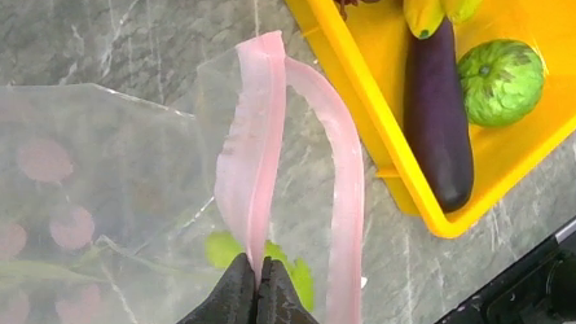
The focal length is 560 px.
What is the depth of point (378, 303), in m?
0.47
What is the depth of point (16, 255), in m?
0.35
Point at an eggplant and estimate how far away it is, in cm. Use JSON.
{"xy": [434, 126], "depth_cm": 43.0}
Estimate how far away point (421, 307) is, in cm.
49.2
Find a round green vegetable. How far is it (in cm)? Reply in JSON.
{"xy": [502, 62], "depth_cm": 44.0}
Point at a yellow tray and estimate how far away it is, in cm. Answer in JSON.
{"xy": [536, 9], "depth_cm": 51.2}
